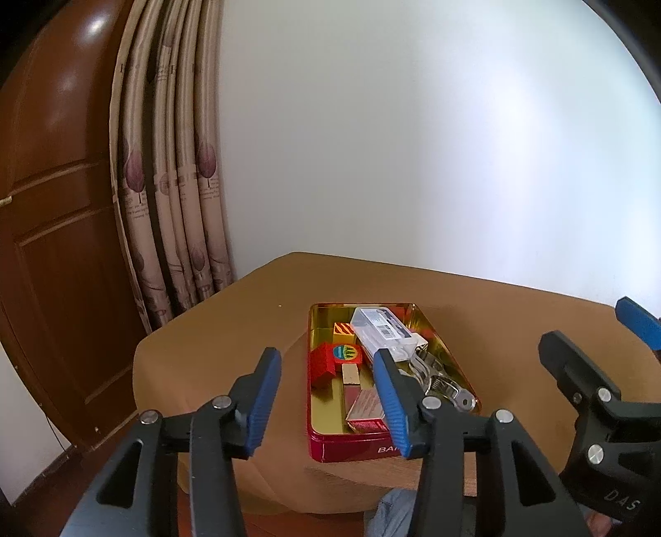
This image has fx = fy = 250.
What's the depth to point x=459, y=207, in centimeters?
Around 58.4 centimeters.
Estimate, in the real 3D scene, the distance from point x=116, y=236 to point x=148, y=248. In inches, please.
Around 4.8 inches, point to point.
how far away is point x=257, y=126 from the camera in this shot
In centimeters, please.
Point x=257, y=126 sits about 72.5 centimeters away.
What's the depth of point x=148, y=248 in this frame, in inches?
It's about 26.3 inches away.
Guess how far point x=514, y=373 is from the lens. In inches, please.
Maybe 11.6 inches.
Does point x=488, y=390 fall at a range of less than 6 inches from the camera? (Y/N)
N
